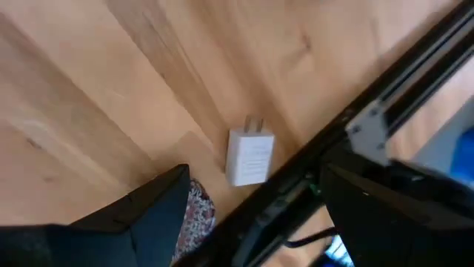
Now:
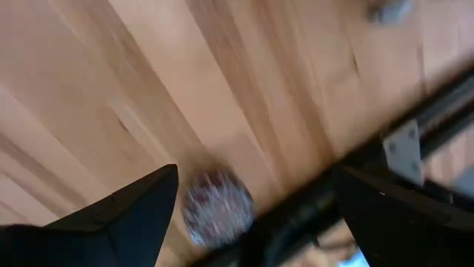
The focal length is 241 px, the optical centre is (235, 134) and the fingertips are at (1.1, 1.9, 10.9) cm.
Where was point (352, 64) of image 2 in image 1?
[304, 46]
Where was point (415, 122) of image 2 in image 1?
[378, 101]
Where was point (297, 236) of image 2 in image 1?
[267, 239]
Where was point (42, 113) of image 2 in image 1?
out of view
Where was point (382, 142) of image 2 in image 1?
[345, 125]
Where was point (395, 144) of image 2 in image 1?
[359, 127]
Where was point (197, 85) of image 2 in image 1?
[125, 85]
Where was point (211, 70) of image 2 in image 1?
[140, 66]
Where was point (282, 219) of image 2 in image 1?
[249, 221]
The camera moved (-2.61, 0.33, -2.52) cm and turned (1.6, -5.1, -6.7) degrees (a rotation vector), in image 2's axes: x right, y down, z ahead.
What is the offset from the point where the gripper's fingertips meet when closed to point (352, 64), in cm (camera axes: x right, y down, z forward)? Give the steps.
Match in image 1: (304, 46)
Lens distortion: small
Without the rotation = (304, 46) rotated by (-1.6, 5.1, 6.7) degrees = (337, 61)
Shift in x = 337 − 352 = -15 px
Pixels from centre = 337 − 235 = 102 px
Depth = (focal length × move right − pixels from centre × move ahead) / shift = (241 × (-2.61) − 102 × (-2.52)) / (-15) = (-629.01 − (-257.04)) / (-15) = -371.97 / (-15) = 24.8 cm
Right of the camera = (x − centre x) × depth / focal length = (352 − 235) × 24.8 / 241 = 12.0 cm
Down from the camera = (y − centre y) × depth / focal length = (64 − 134) × 24.8 / 241 = -7.2 cm
From the fingertips = (right, down, depth) − fingertips = (12.0, -7.2, 24.8) − (1.1, 1.9, 10.9) = (10.9, -9.1, 13.9) cm
Is that point where the fingertips would close? no
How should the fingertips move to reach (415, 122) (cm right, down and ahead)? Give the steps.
Match in image 1: (378, 101)
Lens distortion: small
Without the rotation = (378, 101) rotated by (-1.6, 5.1, 6.7) degrees = (411, 125)
Shift in x = 411 − 415 = -4 px, too small to triangulate
Estimated depth ≈ 28.1 cm
Right of the camera ≈ 21.3 cm
Down from the camera ≈ -1.4 cm
From the fingertips = (right, down, depth) − fingertips = (21.3, -1.4, 28.1) − (1.1, 1.9, 10.9) = (20.2, -3.3, 17.2) cm
Is that point where the fingertips would close? no
